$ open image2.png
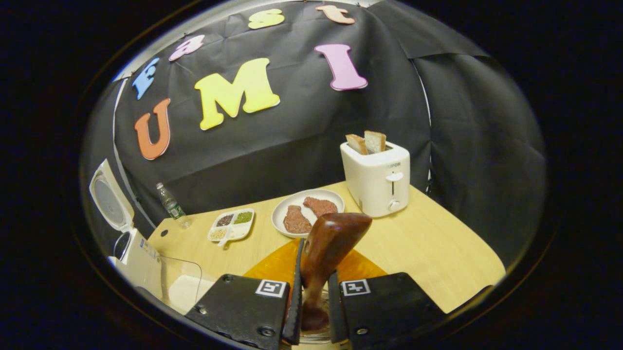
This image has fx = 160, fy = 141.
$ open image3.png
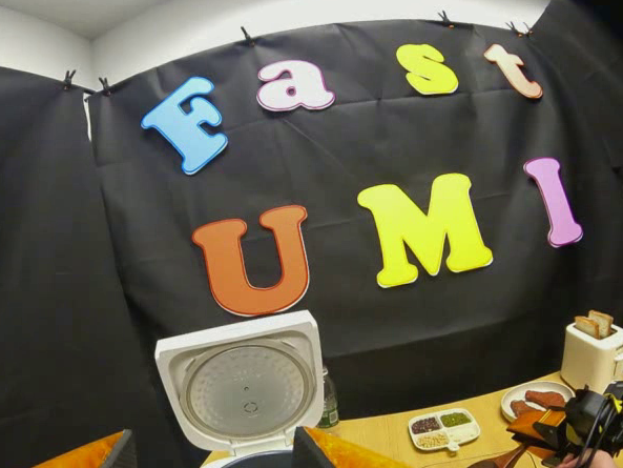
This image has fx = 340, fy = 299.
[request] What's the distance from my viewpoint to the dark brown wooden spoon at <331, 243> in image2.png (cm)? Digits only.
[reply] 6.9
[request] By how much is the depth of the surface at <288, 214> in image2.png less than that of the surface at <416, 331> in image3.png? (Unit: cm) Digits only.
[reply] 35.7
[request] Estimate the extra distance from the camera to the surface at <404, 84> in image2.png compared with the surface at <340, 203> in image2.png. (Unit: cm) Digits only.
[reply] 11.2
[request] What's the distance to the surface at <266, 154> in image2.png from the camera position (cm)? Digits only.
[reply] 58.8
